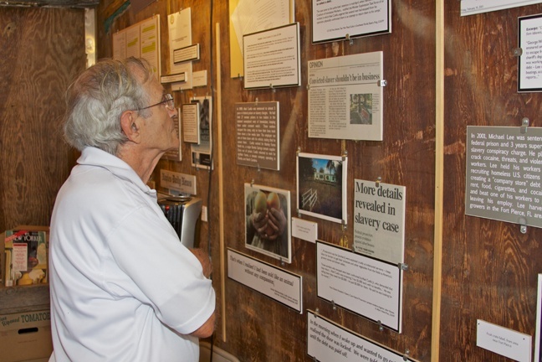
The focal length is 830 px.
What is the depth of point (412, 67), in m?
1.613
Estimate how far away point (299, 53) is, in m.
1.899
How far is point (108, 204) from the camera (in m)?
1.529
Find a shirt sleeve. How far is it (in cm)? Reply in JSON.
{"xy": [160, 271], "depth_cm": 152.4}
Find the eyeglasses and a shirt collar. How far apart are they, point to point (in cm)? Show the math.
Eyeglasses: at (164, 101), depth: about 173.9 cm
Shirt collar: at (113, 167), depth: about 162.6 cm
Difference in the image plane: about 16.3 cm
Depth difference = 173.9 - 162.6 = 11.3 cm
Total distance = sqrt(difference in the image plane^2 + depth difference^2) = sqrt(16.3^2 + 11.3^2) = 19.8 cm
